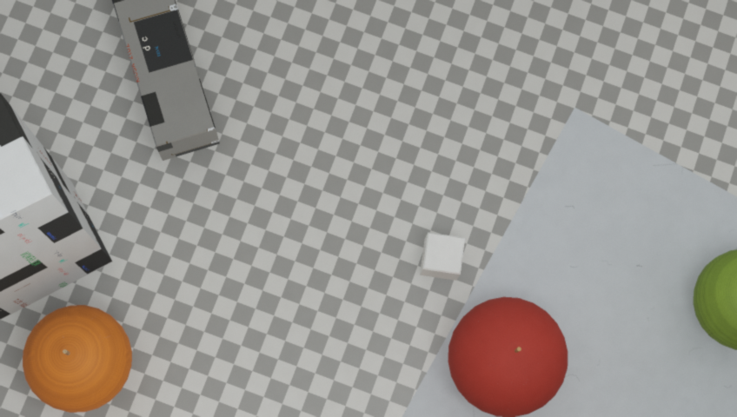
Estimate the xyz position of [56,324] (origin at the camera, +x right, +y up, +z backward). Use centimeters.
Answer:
(-19.5, -7.2, -76.4)

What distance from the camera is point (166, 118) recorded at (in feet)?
2.681

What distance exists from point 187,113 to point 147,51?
0.169 ft

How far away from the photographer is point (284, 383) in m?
0.819

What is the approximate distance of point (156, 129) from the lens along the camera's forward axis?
81.5cm

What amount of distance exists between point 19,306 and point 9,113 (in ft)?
0.674

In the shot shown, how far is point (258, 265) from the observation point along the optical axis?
836 mm

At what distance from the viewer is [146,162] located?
84.8 centimetres

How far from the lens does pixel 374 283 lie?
836 millimetres

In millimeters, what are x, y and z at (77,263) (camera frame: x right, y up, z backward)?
(-187, -36, -790)

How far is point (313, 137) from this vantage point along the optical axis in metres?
0.857

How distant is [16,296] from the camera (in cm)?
78.7

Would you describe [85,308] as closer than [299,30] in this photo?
Yes

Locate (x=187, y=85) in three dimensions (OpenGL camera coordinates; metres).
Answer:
(-0.122, 0.083, -0.823)

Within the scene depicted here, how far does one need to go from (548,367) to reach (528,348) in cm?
1.8

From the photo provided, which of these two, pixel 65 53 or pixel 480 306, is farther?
pixel 65 53

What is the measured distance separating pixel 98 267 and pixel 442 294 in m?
0.233

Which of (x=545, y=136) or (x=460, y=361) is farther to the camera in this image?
(x=545, y=136)

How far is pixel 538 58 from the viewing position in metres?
0.877

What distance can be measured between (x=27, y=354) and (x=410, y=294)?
0.832 feet

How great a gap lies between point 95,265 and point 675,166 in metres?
0.407
